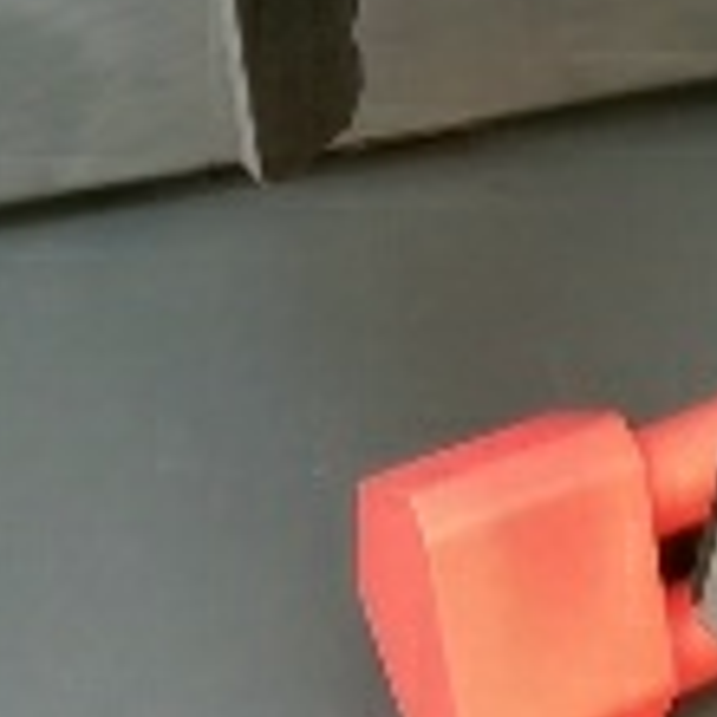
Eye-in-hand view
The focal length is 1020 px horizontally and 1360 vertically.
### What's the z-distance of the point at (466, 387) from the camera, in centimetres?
25 cm.

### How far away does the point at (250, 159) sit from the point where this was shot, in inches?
6 in.

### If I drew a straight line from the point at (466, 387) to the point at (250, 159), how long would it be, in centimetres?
10 cm.

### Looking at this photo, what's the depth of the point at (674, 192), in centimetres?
28 cm.

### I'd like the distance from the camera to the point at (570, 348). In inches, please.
10 in.

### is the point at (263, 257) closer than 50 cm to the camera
Yes.

